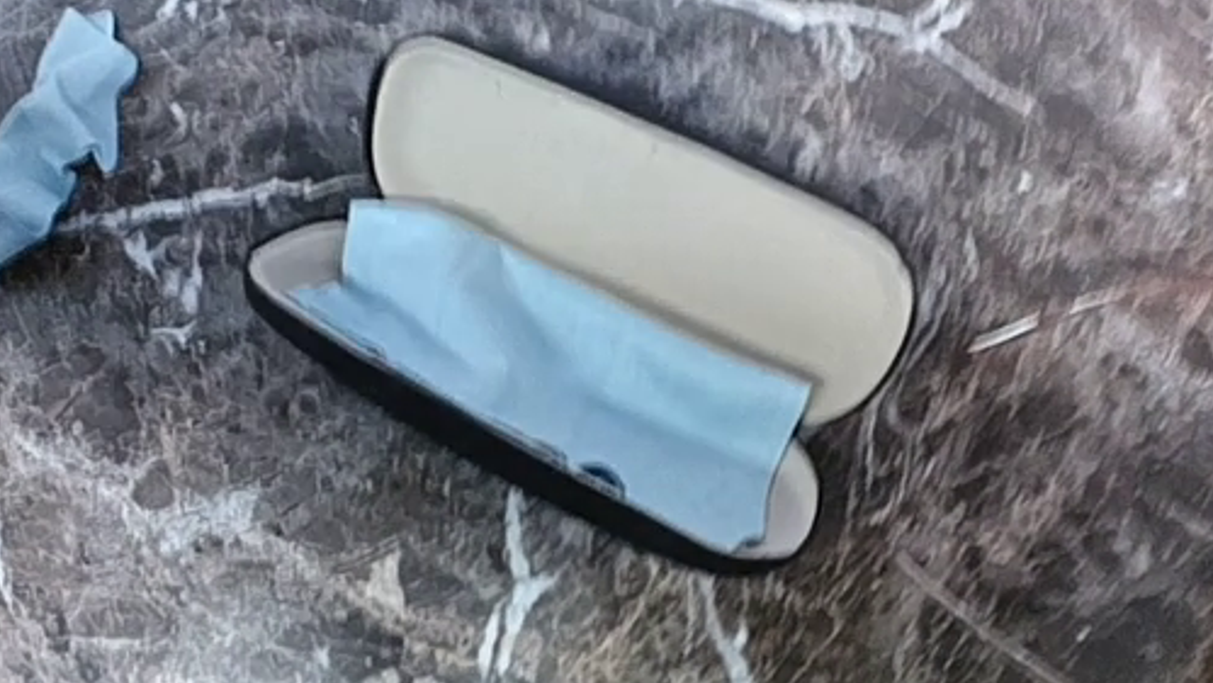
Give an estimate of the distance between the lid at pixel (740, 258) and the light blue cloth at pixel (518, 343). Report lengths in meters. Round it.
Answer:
0.06 meters
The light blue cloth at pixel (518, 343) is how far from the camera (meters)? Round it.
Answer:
0.21 meters
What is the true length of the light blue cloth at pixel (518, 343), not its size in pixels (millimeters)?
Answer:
130 millimeters
